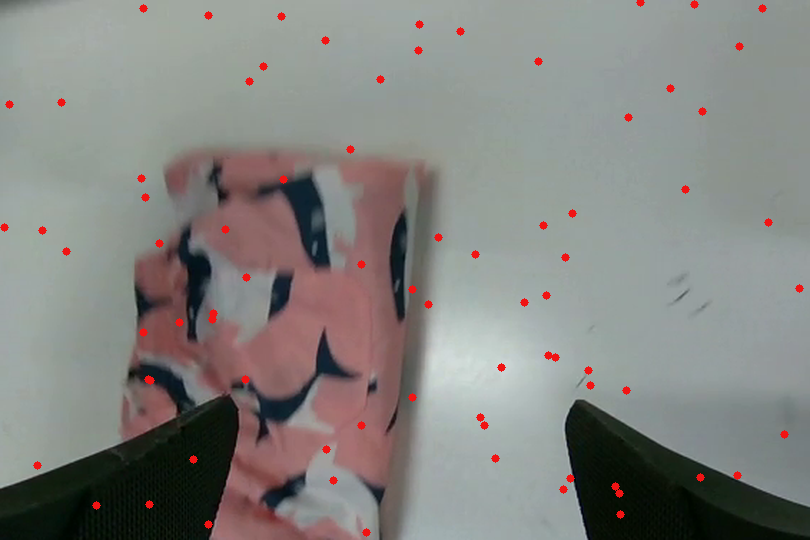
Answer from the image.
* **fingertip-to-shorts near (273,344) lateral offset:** left 10.5 centimetres
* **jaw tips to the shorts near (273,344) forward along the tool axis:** 18.1 centimetres
